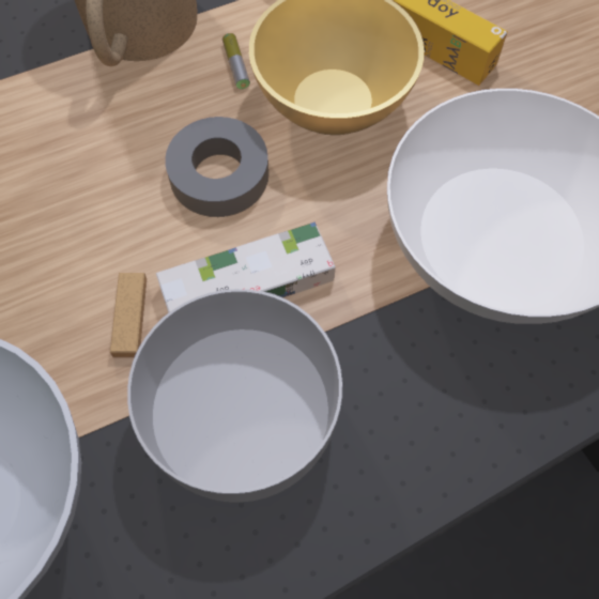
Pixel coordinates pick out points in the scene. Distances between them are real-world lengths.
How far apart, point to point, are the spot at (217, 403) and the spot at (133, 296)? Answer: around 8.4 centimeters
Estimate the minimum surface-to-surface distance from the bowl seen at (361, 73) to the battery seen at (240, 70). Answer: around 2.2 centimeters
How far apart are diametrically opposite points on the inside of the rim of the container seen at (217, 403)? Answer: around 10.7 centimeters
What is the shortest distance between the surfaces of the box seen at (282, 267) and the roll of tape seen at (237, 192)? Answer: around 3.3 centimeters
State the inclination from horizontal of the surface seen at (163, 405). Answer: around 0 degrees
